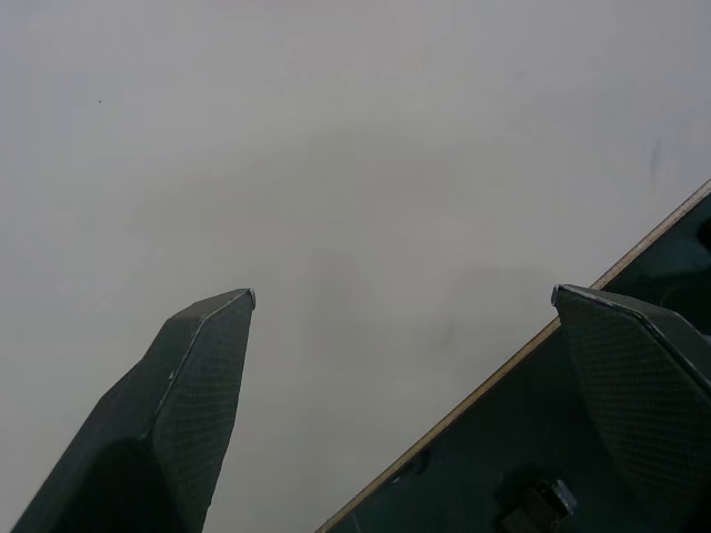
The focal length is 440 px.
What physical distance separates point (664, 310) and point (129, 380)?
0.283 feet

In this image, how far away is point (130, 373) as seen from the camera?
0.215 feet

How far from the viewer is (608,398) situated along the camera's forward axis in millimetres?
80

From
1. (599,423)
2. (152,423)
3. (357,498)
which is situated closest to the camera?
(152,423)

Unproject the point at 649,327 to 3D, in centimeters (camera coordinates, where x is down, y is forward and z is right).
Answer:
(0.9, 7.0, 4.7)

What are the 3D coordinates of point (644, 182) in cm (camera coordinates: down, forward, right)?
(-2.5, 12.6, 8.4)

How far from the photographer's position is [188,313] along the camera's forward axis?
79 millimetres

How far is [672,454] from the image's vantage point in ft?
0.211

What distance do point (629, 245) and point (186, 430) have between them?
12.4cm

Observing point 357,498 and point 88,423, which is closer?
point 88,423

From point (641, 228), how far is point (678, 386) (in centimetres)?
7.8

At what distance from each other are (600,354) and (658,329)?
0.015 metres

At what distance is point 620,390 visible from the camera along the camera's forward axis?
7.6 cm

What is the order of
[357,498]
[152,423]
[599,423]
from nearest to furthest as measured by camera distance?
[152,423] → [599,423] → [357,498]

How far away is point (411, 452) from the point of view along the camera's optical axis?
0.119m

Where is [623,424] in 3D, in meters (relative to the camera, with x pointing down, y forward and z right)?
(0.027, 0.075, 0.047)

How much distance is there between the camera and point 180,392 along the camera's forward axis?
0.205 feet

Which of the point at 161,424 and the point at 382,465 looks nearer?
the point at 161,424

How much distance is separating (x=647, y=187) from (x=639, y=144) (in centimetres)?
1.4

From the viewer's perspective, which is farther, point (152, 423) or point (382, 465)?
point (382, 465)

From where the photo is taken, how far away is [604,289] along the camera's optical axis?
122 millimetres

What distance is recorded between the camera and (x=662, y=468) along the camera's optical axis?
0.216ft
